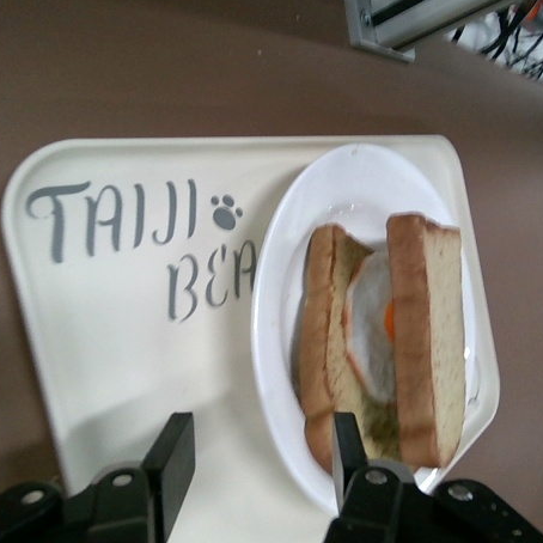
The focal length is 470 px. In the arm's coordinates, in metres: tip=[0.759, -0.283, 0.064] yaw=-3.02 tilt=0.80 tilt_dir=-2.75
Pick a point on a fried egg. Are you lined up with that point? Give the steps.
Fried egg: pixel (373, 327)
Where the gripper would land, going straight down: (165, 408)
Error right in the image ≈ 0.105 m
Error up in the image ≈ 0.035 m
Image right, in the arm's axes = (cos(yaw), sin(yaw)) = (cos(-3.02), sin(-3.02)) = (-0.993, -0.121)
Image up, in the arm's axes = (-sin(yaw), cos(yaw)) = (0.121, -0.993)
Move = error right · image right + error up · image up = 0.105 · (-0.993, -0.121) + 0.035 · (0.121, -0.993) = (-0.100, -0.047) m
Target = tip + move = (0.759, -0.283) + (-0.100, -0.047) = (0.659, -0.330) m
Length of the move = √((-0.100)² + (-0.047)²) = 0.110 m
Lined up (within 0.02 m)? 0.110 ≥ 0.02, so no
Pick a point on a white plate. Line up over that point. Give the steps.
White plate: pixel (361, 184)
Where the gripper would land, going straight down: (165, 408)
Error right in the image ≈ 0.132 m
Error up in the image ≈ 0.126 m
Image right, in the arm's axes = (cos(yaw), sin(yaw)) = (cos(-3.02), sin(-3.02)) = (-0.993, -0.121)
Image up, in the arm's axes = (-sin(yaw), cos(yaw)) = (0.121, -0.993)
Move = error right · image right + error up · image up = 0.132 · (-0.993, -0.121) + 0.126 · (0.121, -0.993) = (-0.116, -0.141) m
Target = tip + move = (0.759, -0.283) + (-0.116, -0.141) = (0.643, -0.424) m
Length of the move = √((-0.116)² + (-0.141)²) = 0.183 m
Lined up before the move (within 0.02 m)? 0.183 ≥ 0.02, so no
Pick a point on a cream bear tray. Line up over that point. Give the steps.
Cream bear tray: pixel (110, 327)
Where the gripper would land, going straight down: (165, 408)
Error right in the image ≈ -0.027 m
Error up in the image ≈ 0.039 m
Image right, in the arm's axes = (cos(yaw), sin(yaw)) = (cos(-3.02), sin(-3.02)) = (-0.993, -0.121)
Image up, in the arm's axes = (-sin(yaw), cos(yaw)) = (0.121, -0.993)
Move = error right · image right + error up · image up = -0.027 · (-0.993, -0.121) + 0.039 · (0.121, -0.993) = (0.032, -0.035) m
Target = tip + move = (0.759, -0.283) + (0.032, -0.035) = (0.791, -0.318) m
Length of the move = √(0.032² + (-0.035)²) = 0.047 m
Lined up before the move (within 0.02 m)? 0.047 ≥ 0.02, so no
